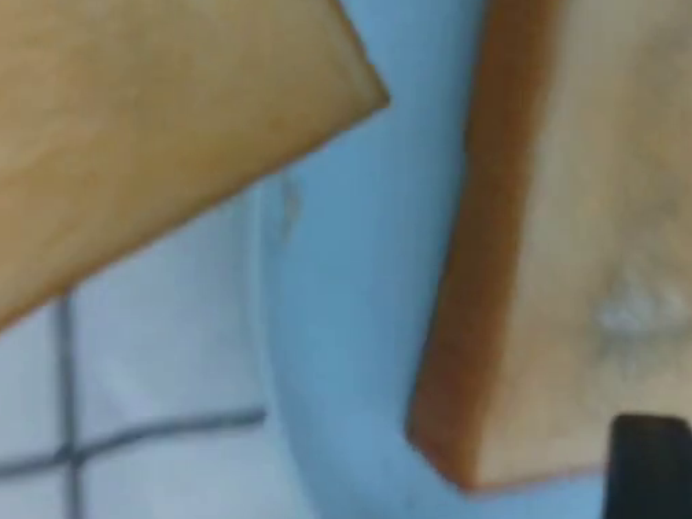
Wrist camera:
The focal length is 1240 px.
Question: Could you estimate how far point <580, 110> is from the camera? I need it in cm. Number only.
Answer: 17.4

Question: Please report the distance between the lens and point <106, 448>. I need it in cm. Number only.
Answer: 19.8

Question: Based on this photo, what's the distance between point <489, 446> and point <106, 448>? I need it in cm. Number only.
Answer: 5.9

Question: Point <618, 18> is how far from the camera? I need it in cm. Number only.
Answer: 17.3

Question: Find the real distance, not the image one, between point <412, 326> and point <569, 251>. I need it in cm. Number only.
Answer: 3.9

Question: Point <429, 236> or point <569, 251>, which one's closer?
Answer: point <569, 251>

